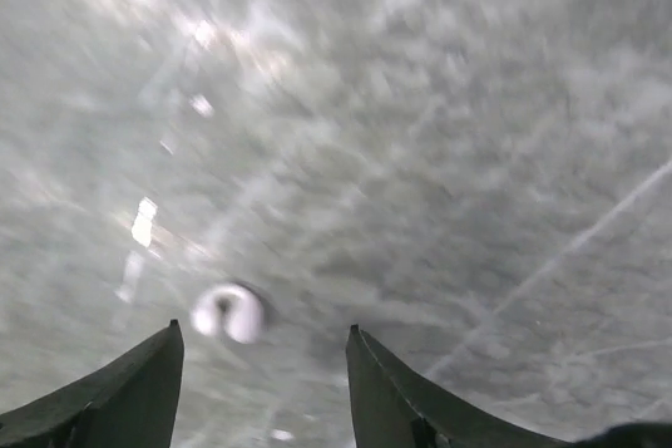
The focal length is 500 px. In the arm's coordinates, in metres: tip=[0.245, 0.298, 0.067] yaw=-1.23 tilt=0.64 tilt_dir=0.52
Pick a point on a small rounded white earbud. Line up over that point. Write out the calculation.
Small rounded white earbud: pixel (227, 306)
Spot straight below the gripper: (286, 290)
Gap right in the picture ≈ -0.025 m
Gap up in the picture ≈ -0.008 m
Picture right, in the arm's axes = (cos(yaw), sin(yaw)) = (cos(-1.23), sin(-1.23)) = (0.334, -0.942)
Picture up, in the arm's axes = (-sin(yaw), cos(yaw)) = (0.942, 0.334)
Move = gap right × picture right + gap up × picture up = -0.025 × (0.334, -0.942) + (-0.008) × (0.942, 0.334) = (-0.016, 0.021) m
New position = tip + move = (0.245, 0.298) + (-0.016, 0.021) = (0.229, 0.319) m
Distance to move = √((-0.016)² + 0.021²) = 0.026 m
Already lined up (within 0.02 m)? 0.026 ≥ 0.02, so no
